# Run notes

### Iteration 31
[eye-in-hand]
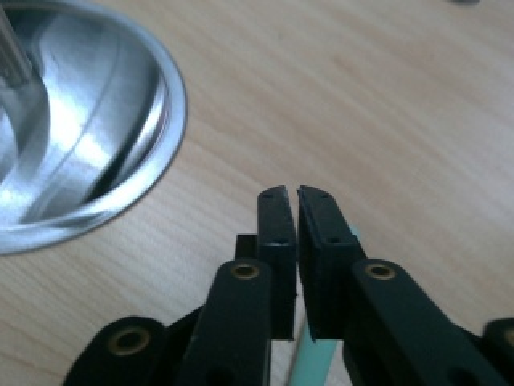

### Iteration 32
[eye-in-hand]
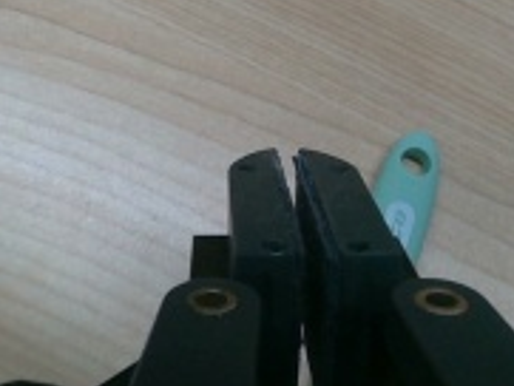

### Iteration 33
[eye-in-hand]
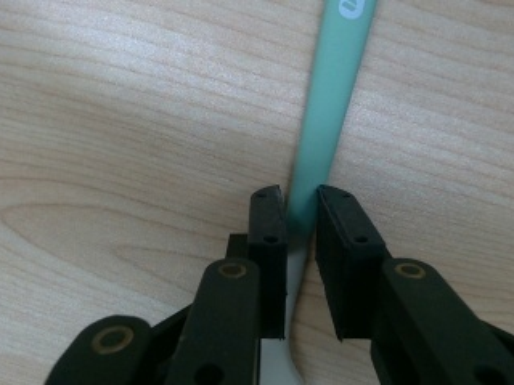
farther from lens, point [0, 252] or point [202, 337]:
point [0, 252]
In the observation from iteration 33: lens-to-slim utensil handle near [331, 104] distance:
10 cm
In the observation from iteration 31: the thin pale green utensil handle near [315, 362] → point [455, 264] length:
9 cm
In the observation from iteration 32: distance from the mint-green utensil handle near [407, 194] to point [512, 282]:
3 cm
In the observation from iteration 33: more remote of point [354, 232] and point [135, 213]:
point [135, 213]
